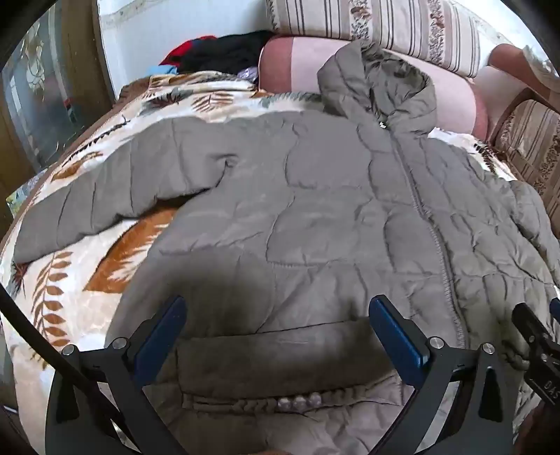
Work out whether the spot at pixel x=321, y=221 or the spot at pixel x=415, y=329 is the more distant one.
spot at pixel x=321, y=221
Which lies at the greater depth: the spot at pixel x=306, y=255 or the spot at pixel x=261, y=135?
spot at pixel x=261, y=135
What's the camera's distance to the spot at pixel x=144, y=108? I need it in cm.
44.8
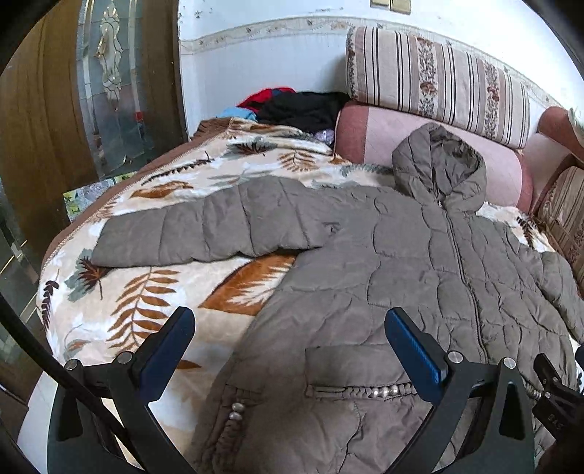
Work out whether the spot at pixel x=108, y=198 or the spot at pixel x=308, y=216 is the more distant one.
spot at pixel x=108, y=198
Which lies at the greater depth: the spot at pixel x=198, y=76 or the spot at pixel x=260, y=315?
spot at pixel x=198, y=76
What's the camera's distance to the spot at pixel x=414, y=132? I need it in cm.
42.2
